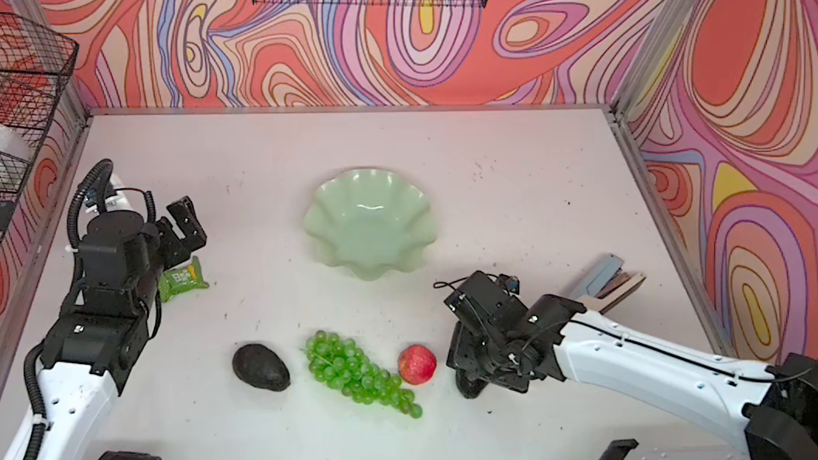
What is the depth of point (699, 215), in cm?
103.3
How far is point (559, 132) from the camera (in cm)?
122.0
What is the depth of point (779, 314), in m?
0.851
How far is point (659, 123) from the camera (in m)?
1.166
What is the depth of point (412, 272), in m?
0.911
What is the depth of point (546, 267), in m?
0.999
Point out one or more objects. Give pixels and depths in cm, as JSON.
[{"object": "green grape bunch", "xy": [337, 360], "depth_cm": 82.8}]
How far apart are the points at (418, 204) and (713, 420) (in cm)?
60.1
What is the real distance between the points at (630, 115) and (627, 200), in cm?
27.4
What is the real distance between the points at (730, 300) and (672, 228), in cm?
18.5
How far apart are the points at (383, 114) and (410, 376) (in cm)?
60.9
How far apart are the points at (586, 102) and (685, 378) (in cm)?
90.8
